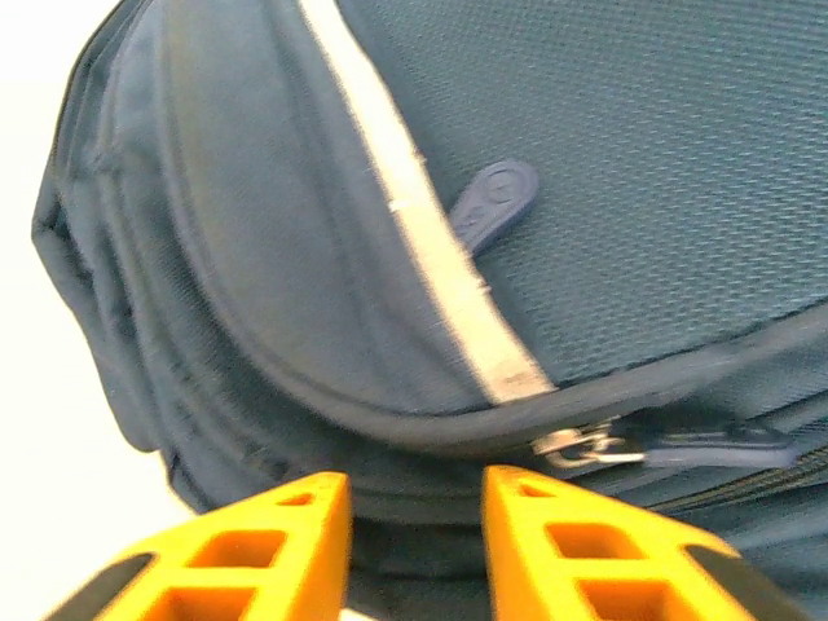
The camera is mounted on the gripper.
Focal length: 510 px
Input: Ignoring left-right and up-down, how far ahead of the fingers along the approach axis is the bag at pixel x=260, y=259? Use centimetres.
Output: About 3.1 centimetres.
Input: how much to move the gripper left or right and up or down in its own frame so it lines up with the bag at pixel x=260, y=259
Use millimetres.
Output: Left by 33 millimetres, up by 34 millimetres.
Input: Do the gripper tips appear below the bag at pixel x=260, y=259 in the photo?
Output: Yes.
